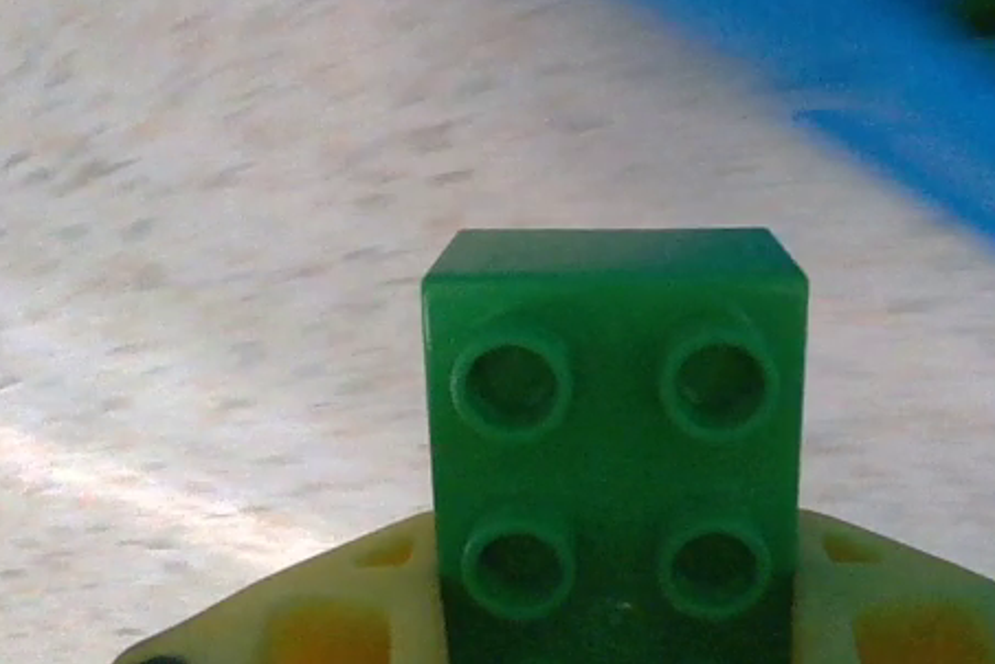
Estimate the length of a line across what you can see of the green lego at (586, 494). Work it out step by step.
True size ~ 3.0 cm
Endpoints: (435, 494), (796, 494)
Size in the image = 796 - 435 = 361 px
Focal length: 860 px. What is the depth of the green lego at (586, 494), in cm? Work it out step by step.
Depth = focal length * true size / size in the image = 860 * 3.0 / 361 = 7.1 cm
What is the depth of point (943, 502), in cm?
18.9
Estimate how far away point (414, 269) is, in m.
0.160
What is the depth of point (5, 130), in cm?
14.4
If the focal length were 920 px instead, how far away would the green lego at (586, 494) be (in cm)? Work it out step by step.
Depth = focal length * true size / size in the image = 920 * 3.0 / 361 = 7.6 cm
